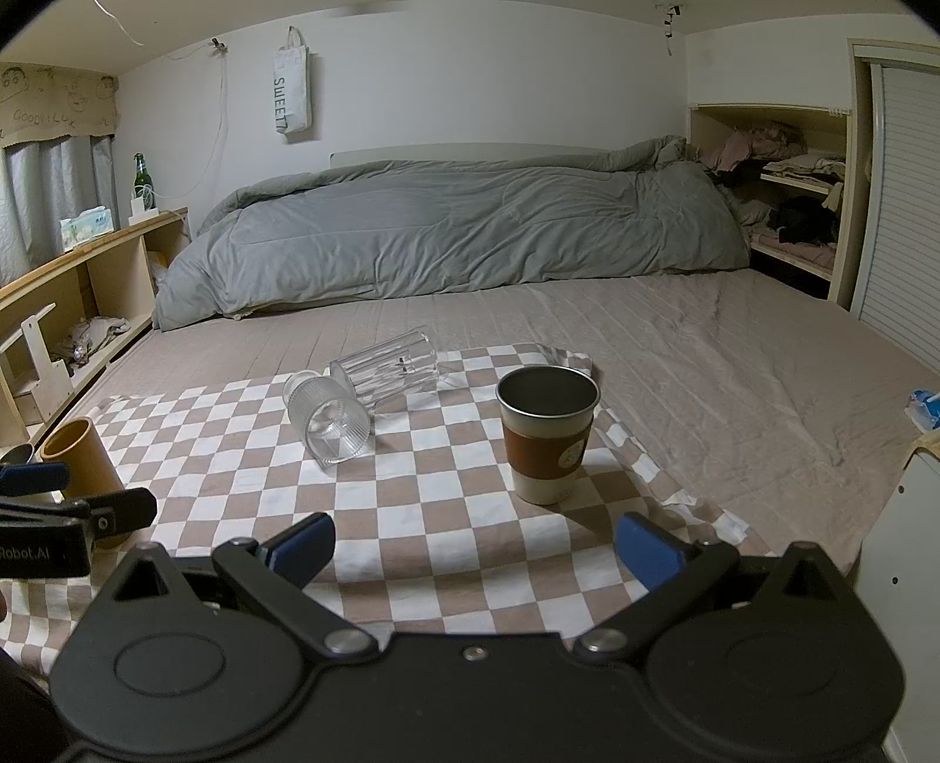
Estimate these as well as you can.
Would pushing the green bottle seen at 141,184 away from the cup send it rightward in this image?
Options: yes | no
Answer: no
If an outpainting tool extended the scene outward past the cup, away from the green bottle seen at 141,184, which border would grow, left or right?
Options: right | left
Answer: right
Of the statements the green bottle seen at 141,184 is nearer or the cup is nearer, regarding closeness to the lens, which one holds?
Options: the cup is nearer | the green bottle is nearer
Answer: the cup is nearer
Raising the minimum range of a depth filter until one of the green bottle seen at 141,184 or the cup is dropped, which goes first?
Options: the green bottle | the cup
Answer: the cup
